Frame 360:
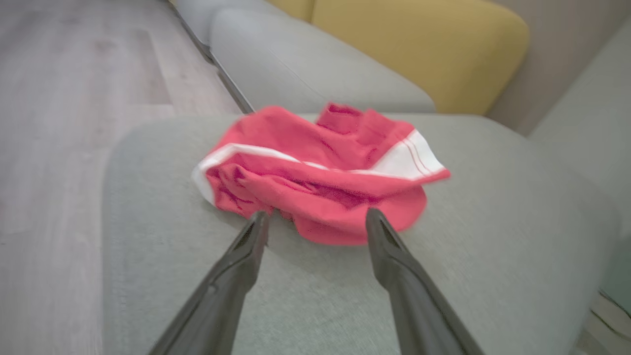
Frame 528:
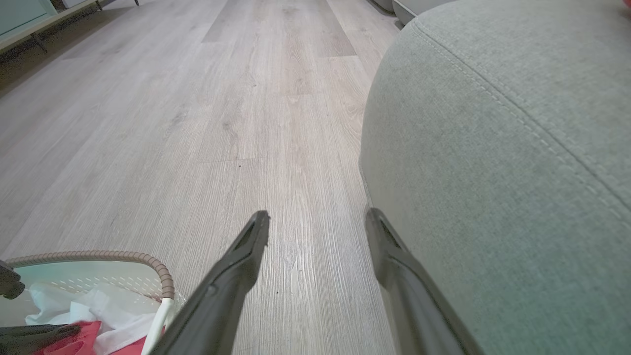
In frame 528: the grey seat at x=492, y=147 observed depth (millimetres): 148
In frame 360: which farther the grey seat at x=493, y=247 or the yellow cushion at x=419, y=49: yellow cushion
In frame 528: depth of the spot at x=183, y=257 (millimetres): 459
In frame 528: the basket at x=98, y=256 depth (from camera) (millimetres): 298
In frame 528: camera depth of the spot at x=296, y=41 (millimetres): 1226
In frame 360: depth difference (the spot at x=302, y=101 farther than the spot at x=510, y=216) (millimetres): 292
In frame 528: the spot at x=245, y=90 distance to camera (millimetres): 898
